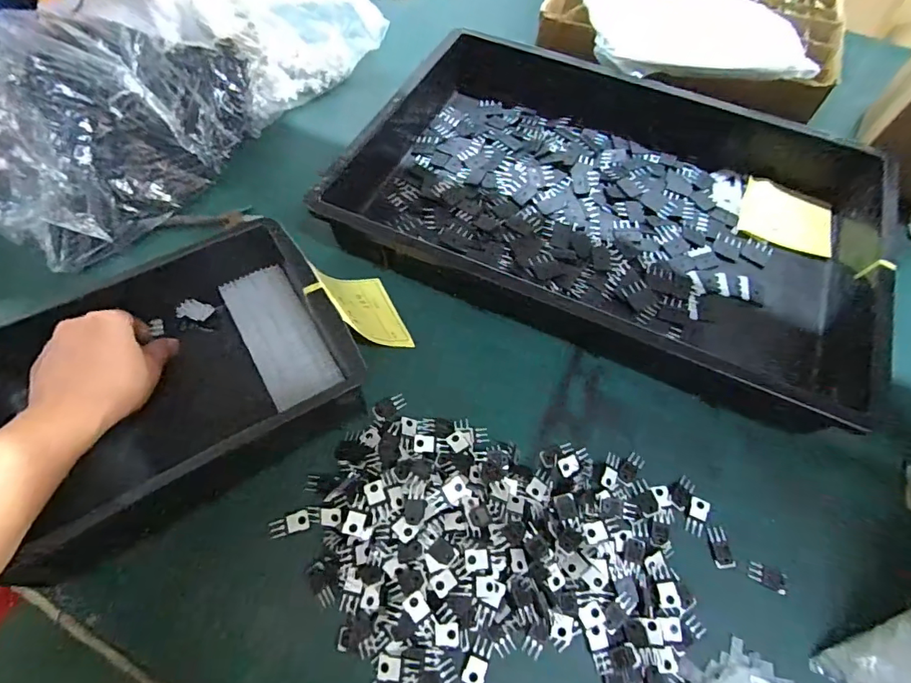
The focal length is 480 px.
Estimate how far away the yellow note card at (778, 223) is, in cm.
57.9
